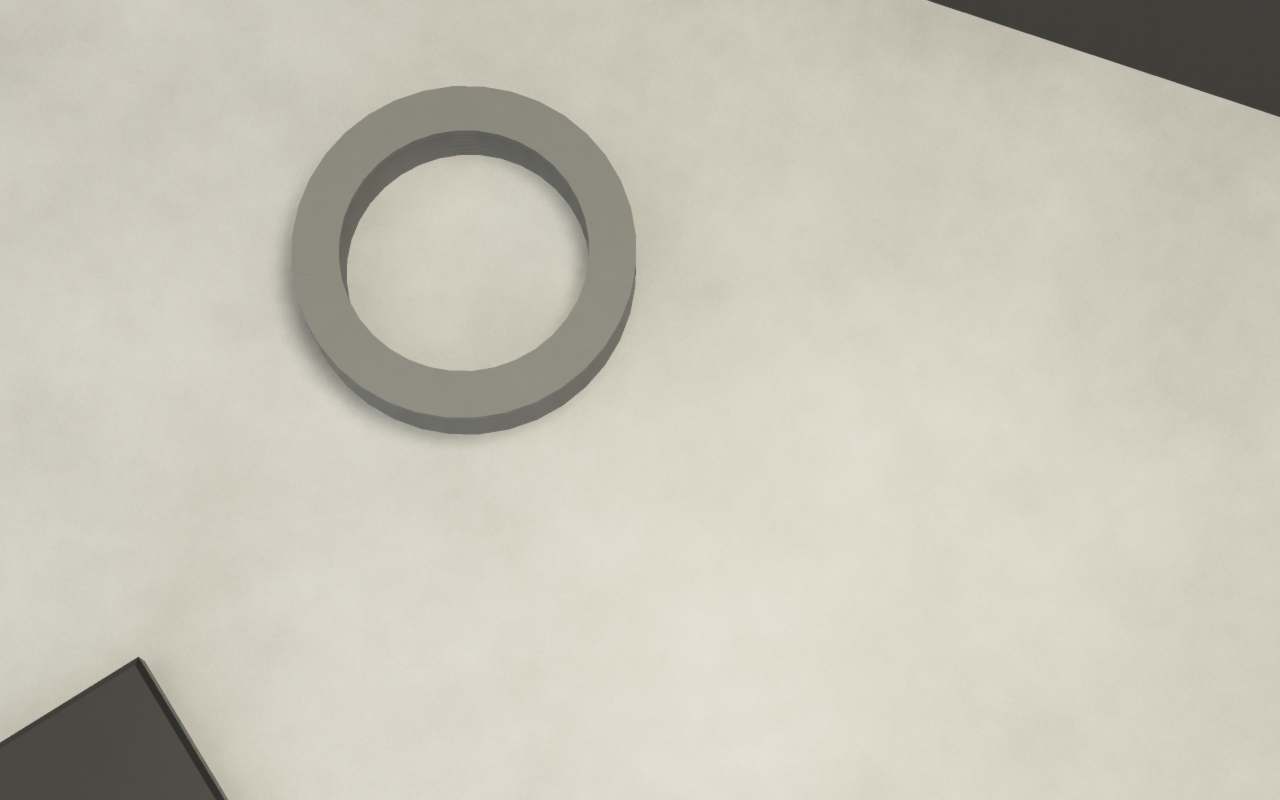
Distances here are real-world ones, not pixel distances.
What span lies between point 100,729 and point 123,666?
0.78 inches

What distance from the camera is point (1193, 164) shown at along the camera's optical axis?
83.0cm

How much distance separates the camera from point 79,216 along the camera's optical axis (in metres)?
0.823

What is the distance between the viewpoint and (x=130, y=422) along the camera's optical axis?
2.653ft

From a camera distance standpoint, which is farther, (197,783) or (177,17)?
(177,17)

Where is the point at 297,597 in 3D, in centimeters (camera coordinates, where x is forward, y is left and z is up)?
(79.7, 10.4, -6.0)

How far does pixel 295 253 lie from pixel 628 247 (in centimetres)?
10.1

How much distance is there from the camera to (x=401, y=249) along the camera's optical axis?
0.822 metres

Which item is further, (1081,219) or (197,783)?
(1081,219)

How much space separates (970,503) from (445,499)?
0.161 metres

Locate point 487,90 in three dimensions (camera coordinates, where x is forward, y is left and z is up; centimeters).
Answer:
(80.8, 4.7, 9.5)

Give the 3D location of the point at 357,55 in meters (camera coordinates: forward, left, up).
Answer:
(0.836, 0.090, 0.110)

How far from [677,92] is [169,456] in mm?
196

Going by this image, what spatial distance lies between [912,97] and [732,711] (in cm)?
20.3

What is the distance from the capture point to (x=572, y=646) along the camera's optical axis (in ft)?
2.606

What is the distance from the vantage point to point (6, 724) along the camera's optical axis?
78.8cm

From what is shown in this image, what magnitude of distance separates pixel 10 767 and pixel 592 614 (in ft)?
0.582

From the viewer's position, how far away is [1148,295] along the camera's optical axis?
2.691 ft

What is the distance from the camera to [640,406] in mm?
811

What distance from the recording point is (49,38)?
2.743 feet
